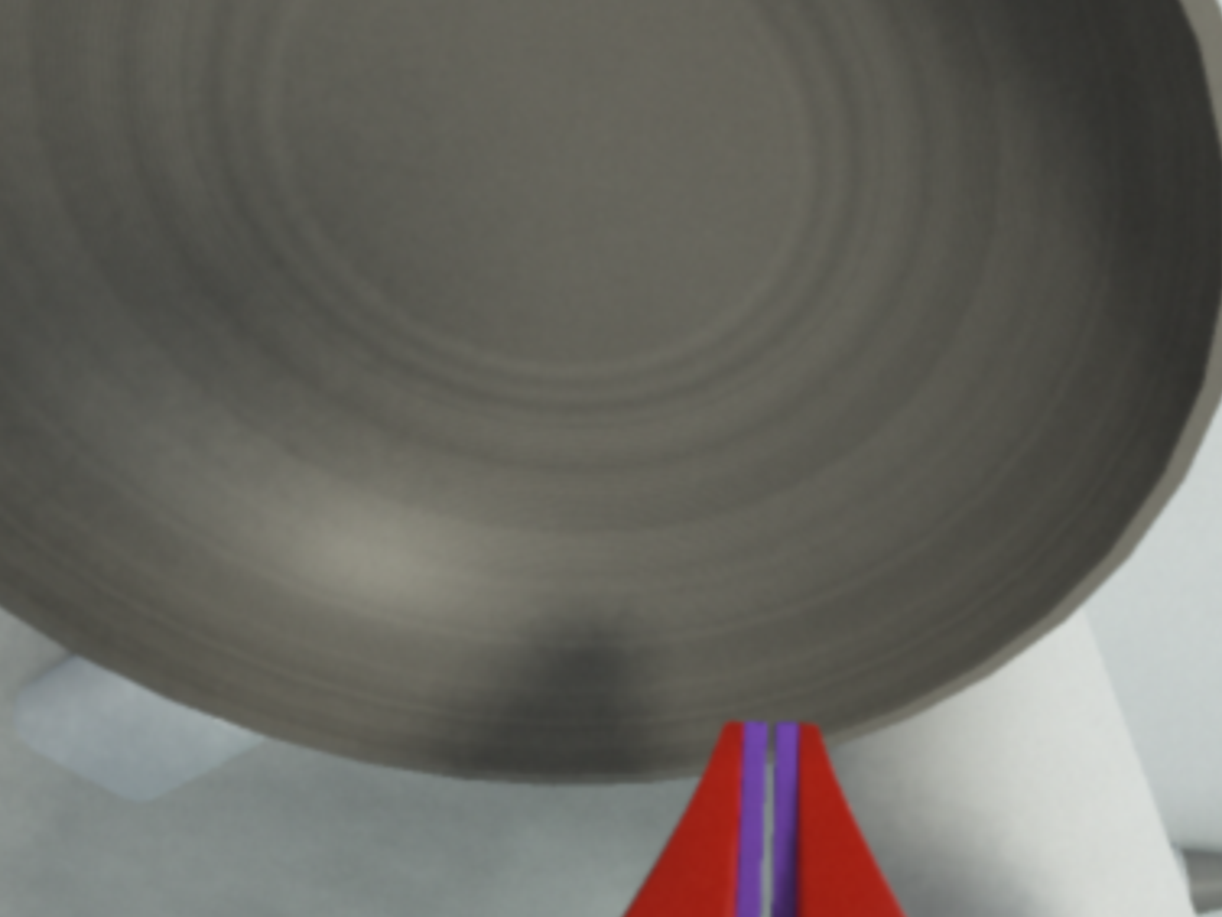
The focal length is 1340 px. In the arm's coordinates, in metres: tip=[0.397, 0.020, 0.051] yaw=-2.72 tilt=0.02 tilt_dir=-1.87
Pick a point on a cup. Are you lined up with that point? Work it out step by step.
Cup: pixel (1041, 899)
Where the gripper would land: (777, 289)
Offset right in the image ≈ 0.038 m
Offset up in the image ≈ -0.050 m
Image right, in the arm's axes = (cos(yaw), sin(yaw)) = (cos(-2.72), sin(-2.72)) = (-0.912, -0.409)
Image up, in the arm's axes = (-sin(yaw), cos(yaw)) = (0.409, -0.912)
Move = offset right · image right + offset up · image up = 0.038 · (-0.912, -0.409) + (-0.050) · (0.409, -0.912) = (-0.055, 0.030) m
New position = tip + move = (0.397, 0.020) + (-0.055, 0.030) = (0.342, 0.050) m
Distance to move = √((-0.055)² + 0.030²) = 0.063 m
Lined up (within 0.02 m)? 0.063 ≥ 0.02, so no
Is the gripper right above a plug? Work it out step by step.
Plug: pixel (121, 730)
Where the gripper would land: (777, 289)
Offset right in the image ≈ -0.126 m
Offset up in the image ≈ -0.098 m
Image right, in the arm's axes = (cos(yaw), sin(yaw)) = (cos(-2.72), sin(-2.72)) = (-0.912, -0.409)
Image up, in the arm's axes = (-sin(yaw), cos(yaw)) = (0.409, -0.912)
Move = offset right · image right + offset up · image up = -0.126 · (-0.912, -0.409) + (-0.098) · (0.409, -0.912) = (0.075, 0.141) m
New position = tip + move = (0.397, 0.020) + (0.075, 0.141) = (0.472, 0.161) m
Distance to move = √(0.075² + 0.141²) = 0.160 m
Lined up (within 0.02 m)? 0.160 ≥ 0.02, so no
